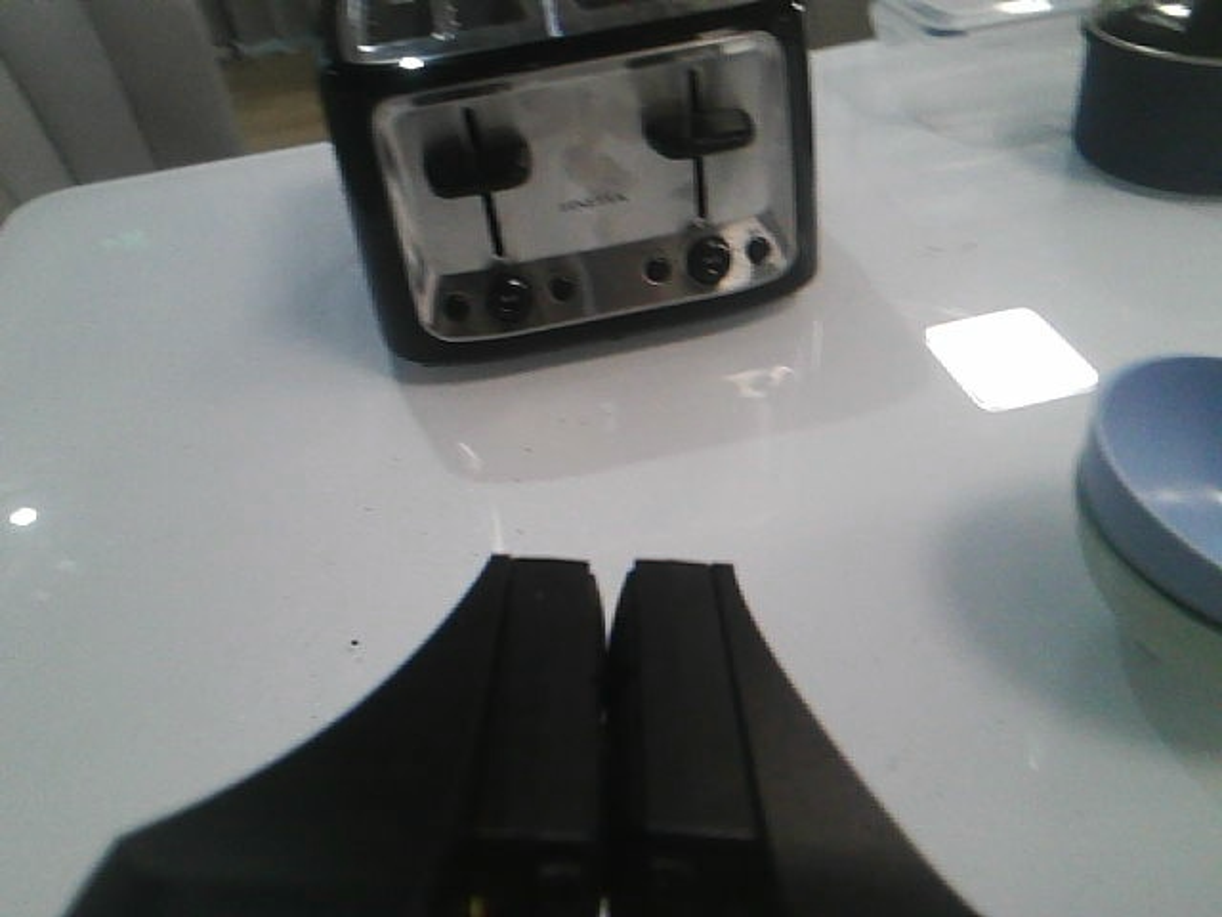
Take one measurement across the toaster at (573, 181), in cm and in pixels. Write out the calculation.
True size ≈ 25.3 cm
Opposite edges: (342, 181), (812, 181)
Apparent size = 812 − 342 = 470 px
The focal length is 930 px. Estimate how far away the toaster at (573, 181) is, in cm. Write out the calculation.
Distance = focal length × true size / apparent size = 930 × 25.3 / 470 = 50.1 cm
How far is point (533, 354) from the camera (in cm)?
55.3
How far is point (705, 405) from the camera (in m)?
0.503
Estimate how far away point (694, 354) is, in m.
0.543
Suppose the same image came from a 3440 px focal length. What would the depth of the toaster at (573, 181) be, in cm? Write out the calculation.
Distance = focal length × true size / apparent size = 3440 × 25.3 / 470 = 185.2 cm
